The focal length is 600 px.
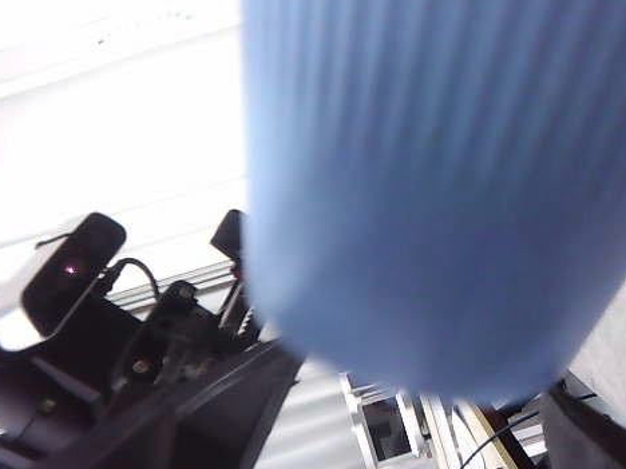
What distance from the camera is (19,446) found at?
29.5 centimetres

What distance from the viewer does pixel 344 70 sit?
0.080 meters

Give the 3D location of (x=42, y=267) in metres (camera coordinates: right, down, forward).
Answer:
(-0.113, 0.014, 0.263)

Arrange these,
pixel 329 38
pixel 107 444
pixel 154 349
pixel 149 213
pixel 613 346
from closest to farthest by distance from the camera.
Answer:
pixel 329 38 < pixel 107 444 < pixel 154 349 < pixel 613 346 < pixel 149 213

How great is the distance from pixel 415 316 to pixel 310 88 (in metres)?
0.040

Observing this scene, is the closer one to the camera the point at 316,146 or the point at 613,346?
the point at 316,146

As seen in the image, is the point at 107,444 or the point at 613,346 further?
the point at 613,346

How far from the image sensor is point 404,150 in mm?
83

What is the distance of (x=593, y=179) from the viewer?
0.080 metres

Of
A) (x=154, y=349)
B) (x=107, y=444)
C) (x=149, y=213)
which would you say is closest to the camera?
(x=107, y=444)

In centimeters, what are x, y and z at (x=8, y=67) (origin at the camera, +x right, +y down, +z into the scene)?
(-81.2, -44.6, 172.1)

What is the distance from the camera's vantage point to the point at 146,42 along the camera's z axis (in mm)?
1754

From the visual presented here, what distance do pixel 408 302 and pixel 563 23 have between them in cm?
4.7

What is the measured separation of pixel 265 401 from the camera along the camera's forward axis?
0.724ft

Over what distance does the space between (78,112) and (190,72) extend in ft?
1.062

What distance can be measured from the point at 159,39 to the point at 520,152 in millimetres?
1816

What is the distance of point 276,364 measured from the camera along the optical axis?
21.8cm

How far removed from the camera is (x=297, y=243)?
9.9 cm

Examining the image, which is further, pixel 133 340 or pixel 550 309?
pixel 133 340

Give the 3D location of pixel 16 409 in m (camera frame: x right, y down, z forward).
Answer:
(-0.136, 0.081, 0.288)

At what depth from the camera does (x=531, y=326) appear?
9.8 centimetres

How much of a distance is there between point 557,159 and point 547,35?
17 millimetres
